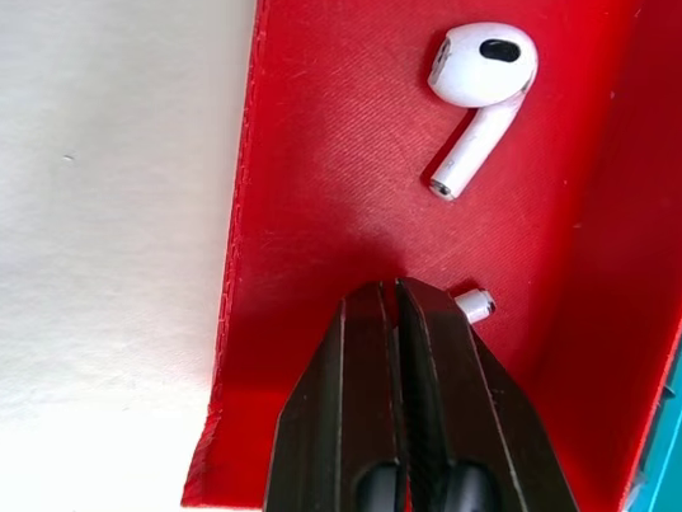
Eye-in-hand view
camera to the red tray at (329, 198) distance pls
Answer in meters. Answer in JSON.
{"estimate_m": 0.102}
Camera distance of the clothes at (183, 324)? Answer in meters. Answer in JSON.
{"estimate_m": null}
How far does the spot at (83, 460) lie from the point of view of this shot? Answer in meters. Answer in JSON.
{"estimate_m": 0.119}
How far does the camera sit from the spot at (167, 435)? Answer in meters. Answer in JSON.
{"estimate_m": 0.118}
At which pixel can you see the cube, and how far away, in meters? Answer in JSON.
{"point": null, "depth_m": null}
